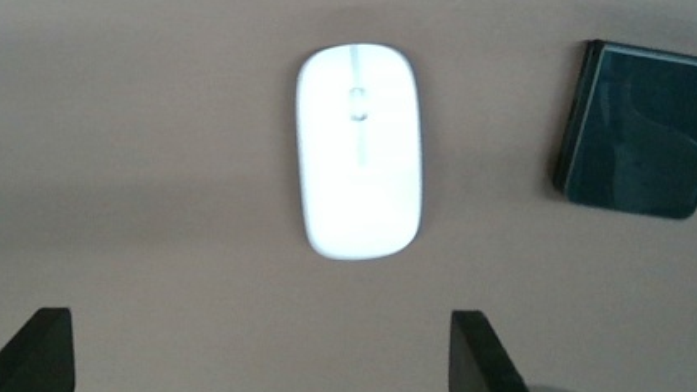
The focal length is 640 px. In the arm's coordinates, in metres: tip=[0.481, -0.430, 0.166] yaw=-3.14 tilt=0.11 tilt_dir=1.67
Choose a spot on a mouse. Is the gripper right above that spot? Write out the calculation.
Mouse: pixel (360, 149)
Spot straight below the gripper: (278, 157)
Gap right in the picture ≈ 0.040 m
Gap up in the picture ≈ 0.011 m
Picture right, in the arm's axes = (cos(yaw), sin(yaw)) = (cos(-3.14), sin(-3.14)) = (-1.000, -0.002)
Picture up, in the arm's axes = (-sin(yaw), cos(yaw)) = (0.002, -1.000)
Move = gap right × picture right + gap up × picture up = 0.040 × (-1.000, -0.002) + 0.011 × (0.002, -1.000) = (-0.040, -0.011) m
Target = tip + move = (0.481, -0.430) + (-0.040, -0.011) = (0.441, -0.441) m
Length of the move = √((-0.040)² + (-0.011)²) = 0.041 m
Lined up (within 0.02 m)? 0.041 ≥ 0.02, so no
